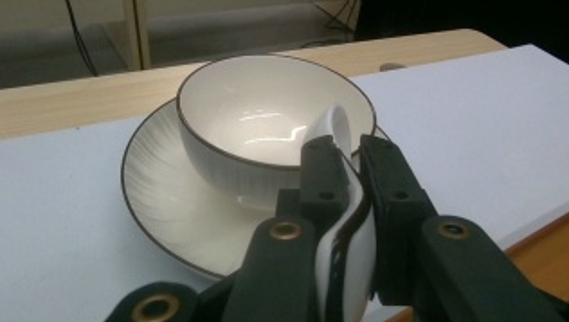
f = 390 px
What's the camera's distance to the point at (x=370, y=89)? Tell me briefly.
Its depth is about 0.390 m.
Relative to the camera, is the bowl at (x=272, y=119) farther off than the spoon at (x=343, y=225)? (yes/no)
yes
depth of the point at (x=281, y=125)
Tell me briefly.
0.278 m from the camera.
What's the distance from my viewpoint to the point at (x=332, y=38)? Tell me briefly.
That's 2.012 m.
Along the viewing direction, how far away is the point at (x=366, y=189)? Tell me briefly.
The camera is 0.084 m from the point at (x=366, y=189).
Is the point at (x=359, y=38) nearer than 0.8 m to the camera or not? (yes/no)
no
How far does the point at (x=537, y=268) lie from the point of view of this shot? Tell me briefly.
Around 0.249 m.
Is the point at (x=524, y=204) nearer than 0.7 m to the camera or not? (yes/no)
yes
